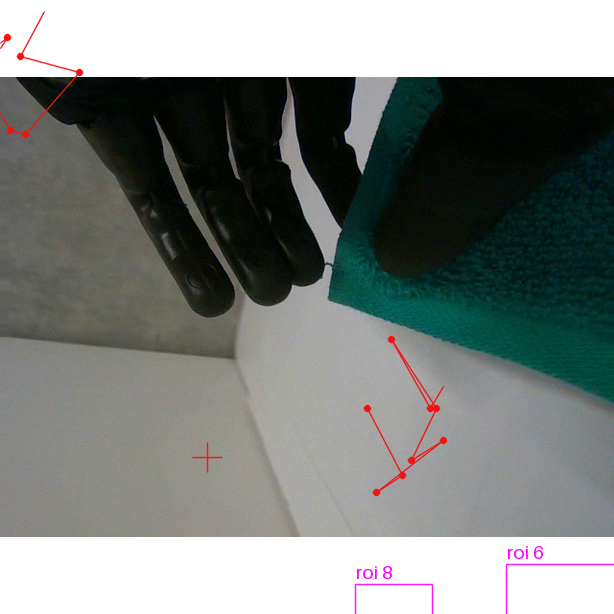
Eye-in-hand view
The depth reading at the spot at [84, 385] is 49.9 centimetres.
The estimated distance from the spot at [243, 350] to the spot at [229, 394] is 8.9 centimetres.
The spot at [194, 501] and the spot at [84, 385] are 25.0 centimetres apart.
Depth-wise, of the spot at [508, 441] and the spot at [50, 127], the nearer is the spot at [508, 441].
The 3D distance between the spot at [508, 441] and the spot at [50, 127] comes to 63.5 centimetres.
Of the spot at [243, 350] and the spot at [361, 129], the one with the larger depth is the spot at [243, 350].
